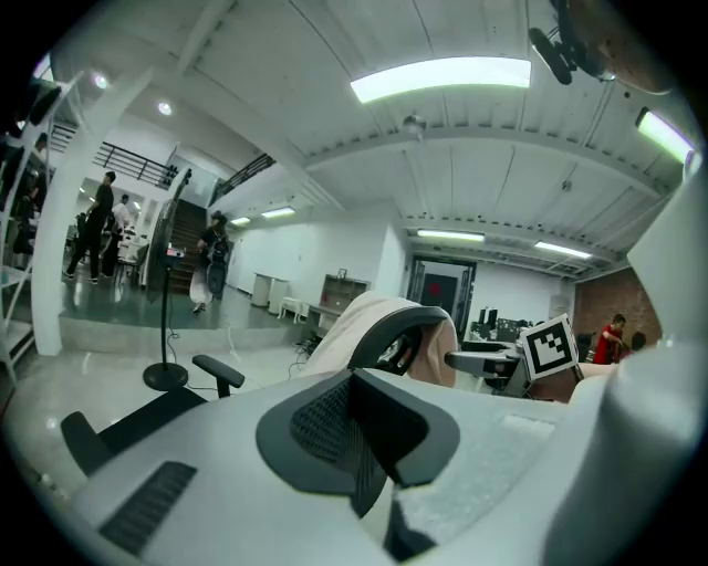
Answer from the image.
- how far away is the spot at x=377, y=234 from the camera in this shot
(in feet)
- Roughly 9.4 feet from the viewpoint.
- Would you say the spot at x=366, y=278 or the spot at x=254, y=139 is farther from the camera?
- I think the spot at x=366, y=278.
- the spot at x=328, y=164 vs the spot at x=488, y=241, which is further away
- Probably the spot at x=488, y=241.
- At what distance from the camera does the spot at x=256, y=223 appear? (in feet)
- 16.1 feet or so.
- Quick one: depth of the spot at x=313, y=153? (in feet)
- I'd estimate 6.6 feet.
